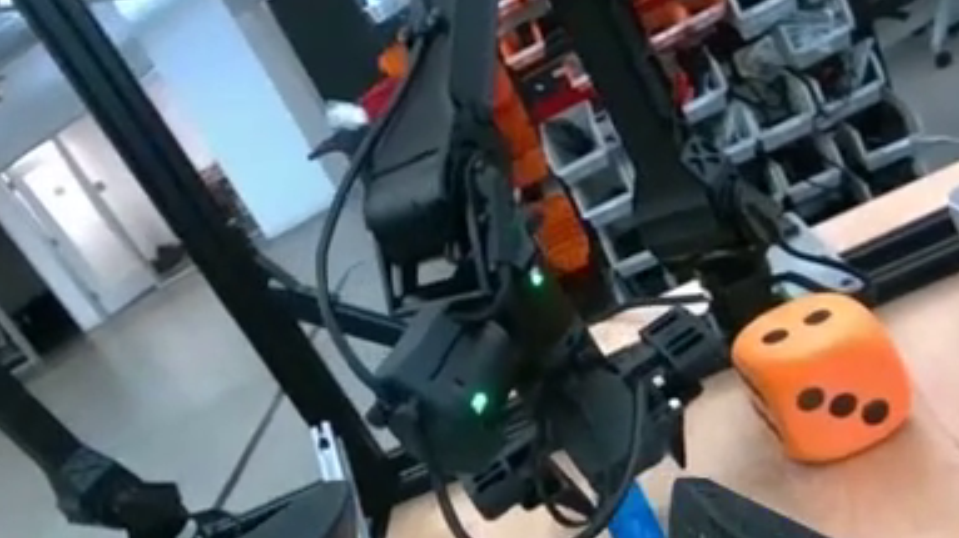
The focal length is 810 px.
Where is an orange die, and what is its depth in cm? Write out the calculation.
Location: (815, 354)
Edges: (788, 303), (861, 449)
Apparent size = sqrt((861 - 788)^2 + (449 - 303)^2) = 163 px
Actual size ≈ 10.2 cm
Distance from the camera = focal length * actual size / apparent size = 810 * 10.2 / 163 = 50.7 cm
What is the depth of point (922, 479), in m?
0.463
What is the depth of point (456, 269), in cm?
41.8
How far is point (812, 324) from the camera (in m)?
0.514
